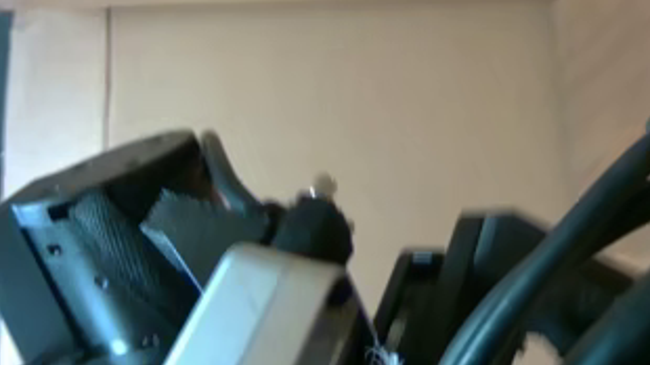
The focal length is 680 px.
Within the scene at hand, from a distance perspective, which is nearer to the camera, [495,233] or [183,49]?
[495,233]

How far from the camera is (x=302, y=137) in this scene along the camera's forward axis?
99.2 centimetres

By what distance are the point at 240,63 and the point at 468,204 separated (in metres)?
0.39

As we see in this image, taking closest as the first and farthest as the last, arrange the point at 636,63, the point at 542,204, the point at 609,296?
1. the point at 609,296
2. the point at 636,63
3. the point at 542,204

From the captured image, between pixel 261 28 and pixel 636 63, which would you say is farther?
pixel 261 28

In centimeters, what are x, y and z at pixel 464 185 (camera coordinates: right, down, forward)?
(20.6, 0.4, 98.1)

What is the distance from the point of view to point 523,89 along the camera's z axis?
0.99m

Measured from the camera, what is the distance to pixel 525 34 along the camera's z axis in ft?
3.26

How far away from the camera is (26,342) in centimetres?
22.8

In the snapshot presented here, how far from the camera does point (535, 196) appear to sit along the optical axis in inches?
38.36

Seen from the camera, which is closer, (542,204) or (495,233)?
(495,233)

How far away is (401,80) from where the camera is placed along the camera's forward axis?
0.99 metres

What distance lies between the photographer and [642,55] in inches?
25.70

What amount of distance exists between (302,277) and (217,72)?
895mm

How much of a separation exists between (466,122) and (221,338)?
896 millimetres

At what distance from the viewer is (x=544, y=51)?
3.250ft

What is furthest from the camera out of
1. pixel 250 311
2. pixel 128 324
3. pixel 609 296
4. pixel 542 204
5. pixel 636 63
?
pixel 542 204

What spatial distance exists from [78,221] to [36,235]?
15 mm

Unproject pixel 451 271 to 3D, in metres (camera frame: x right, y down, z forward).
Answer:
(0.035, 0.024, 0.185)

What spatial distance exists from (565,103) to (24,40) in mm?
762

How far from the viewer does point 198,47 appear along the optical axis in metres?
1.00

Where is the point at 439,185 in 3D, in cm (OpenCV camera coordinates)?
(16.9, 0.4, 98.2)

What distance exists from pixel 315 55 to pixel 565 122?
0.38 m
